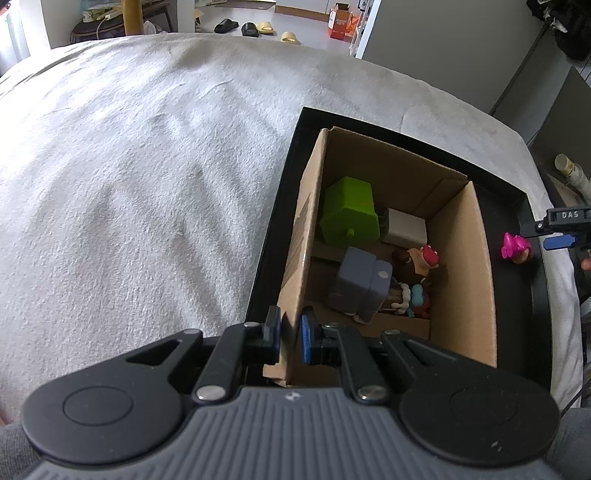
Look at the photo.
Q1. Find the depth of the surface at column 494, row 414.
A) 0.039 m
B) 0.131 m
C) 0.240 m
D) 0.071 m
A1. A)

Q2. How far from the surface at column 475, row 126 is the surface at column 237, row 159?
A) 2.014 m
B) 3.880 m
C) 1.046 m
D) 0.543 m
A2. D)

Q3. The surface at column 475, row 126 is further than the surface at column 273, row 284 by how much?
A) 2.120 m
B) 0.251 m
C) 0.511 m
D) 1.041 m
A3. B)

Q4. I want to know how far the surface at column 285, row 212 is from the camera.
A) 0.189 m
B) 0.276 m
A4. B)

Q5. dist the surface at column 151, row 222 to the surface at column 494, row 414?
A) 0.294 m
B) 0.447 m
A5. A)

